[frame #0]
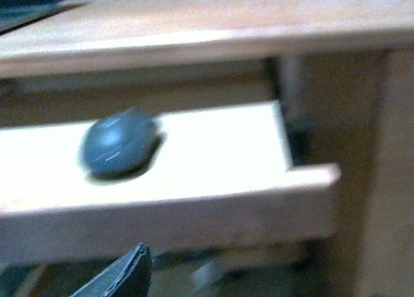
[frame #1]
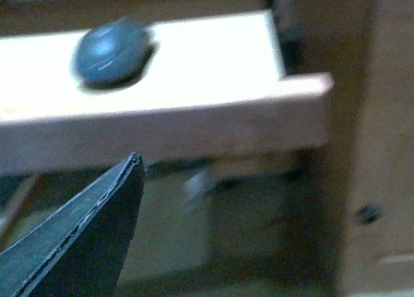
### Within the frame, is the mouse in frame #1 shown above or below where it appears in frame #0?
above

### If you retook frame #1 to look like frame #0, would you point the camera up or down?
up

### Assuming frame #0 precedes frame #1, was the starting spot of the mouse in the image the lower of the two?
yes

